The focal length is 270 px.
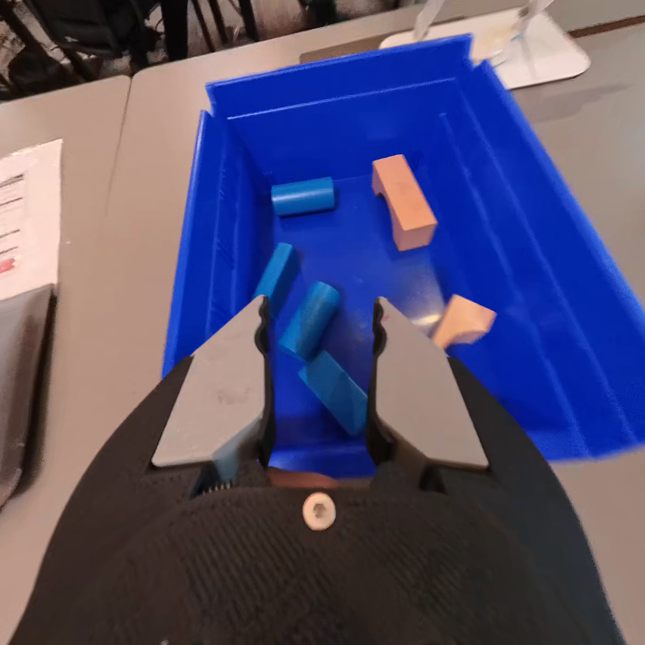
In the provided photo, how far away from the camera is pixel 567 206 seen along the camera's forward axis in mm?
141

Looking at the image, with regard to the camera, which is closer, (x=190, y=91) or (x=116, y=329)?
(x=116, y=329)

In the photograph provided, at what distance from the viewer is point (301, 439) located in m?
0.21

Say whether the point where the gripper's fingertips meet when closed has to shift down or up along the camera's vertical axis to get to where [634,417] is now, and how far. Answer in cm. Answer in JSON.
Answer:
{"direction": "down", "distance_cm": 5.6}

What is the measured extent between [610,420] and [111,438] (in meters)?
0.20

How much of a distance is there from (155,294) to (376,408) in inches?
10.86

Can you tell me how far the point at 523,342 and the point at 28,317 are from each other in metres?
0.43

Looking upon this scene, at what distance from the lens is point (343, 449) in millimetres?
153

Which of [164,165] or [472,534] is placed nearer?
[472,534]

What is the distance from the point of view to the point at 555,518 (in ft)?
0.17

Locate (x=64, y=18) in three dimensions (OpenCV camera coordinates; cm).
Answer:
(-123.2, -144.9, 129.2)

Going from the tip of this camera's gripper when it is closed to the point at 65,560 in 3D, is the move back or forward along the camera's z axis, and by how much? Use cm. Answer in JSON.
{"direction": "back", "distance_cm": 10.6}

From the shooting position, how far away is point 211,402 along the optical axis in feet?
0.25

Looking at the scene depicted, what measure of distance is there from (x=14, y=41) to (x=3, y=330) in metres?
3.31

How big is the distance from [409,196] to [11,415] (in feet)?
1.28

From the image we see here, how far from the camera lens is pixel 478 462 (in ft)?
0.20

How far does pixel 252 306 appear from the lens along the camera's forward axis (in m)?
0.12

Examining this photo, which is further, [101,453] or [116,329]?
[116,329]

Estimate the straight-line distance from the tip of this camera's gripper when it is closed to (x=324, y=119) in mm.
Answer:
193

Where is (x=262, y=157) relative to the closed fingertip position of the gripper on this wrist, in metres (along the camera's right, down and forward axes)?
(-0.060, -0.152, 0.120)

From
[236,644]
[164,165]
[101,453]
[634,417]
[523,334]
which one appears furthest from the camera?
[164,165]

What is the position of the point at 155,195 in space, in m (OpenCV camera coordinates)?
(-0.202, -0.154, 0.328)

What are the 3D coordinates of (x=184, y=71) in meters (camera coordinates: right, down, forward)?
(-0.218, -0.397, 0.428)

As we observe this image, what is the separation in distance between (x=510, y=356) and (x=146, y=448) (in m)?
0.21

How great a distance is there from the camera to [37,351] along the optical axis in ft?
0.82

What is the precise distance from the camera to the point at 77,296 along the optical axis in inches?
11.12

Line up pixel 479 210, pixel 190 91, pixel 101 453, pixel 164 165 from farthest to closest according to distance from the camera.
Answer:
pixel 190 91, pixel 164 165, pixel 479 210, pixel 101 453
